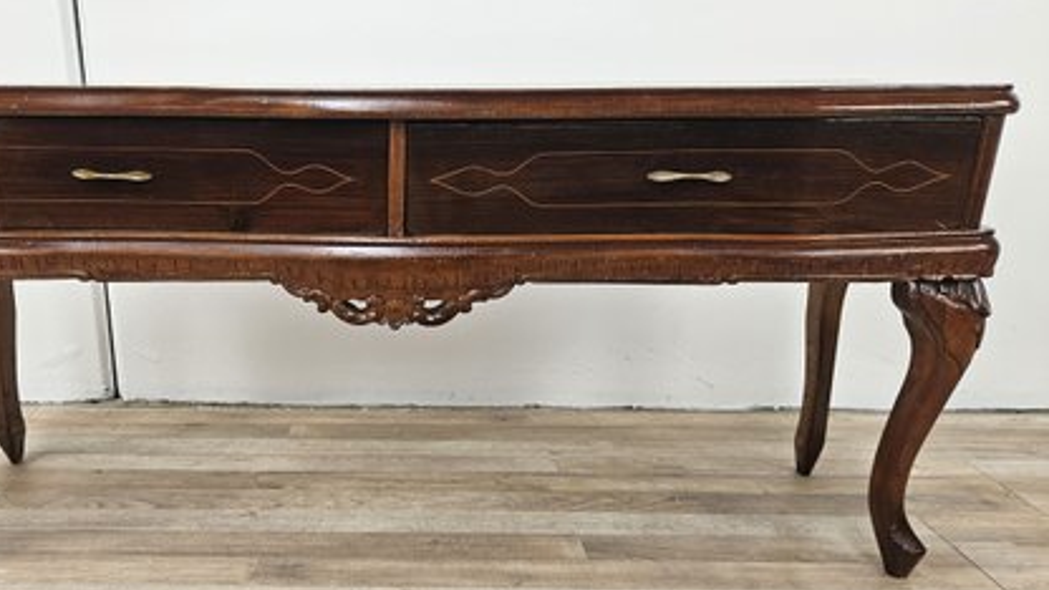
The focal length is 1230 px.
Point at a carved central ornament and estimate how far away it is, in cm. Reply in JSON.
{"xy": [399, 303], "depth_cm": 119.5}
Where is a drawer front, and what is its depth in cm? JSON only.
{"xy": [689, 177], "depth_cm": 115.8}
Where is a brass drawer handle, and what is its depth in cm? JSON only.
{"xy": [114, 175], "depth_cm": 116.8}
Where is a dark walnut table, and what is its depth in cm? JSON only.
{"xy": [404, 218], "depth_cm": 117.2}
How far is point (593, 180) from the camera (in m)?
1.162
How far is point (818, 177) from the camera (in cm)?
116.1
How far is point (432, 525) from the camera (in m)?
1.454
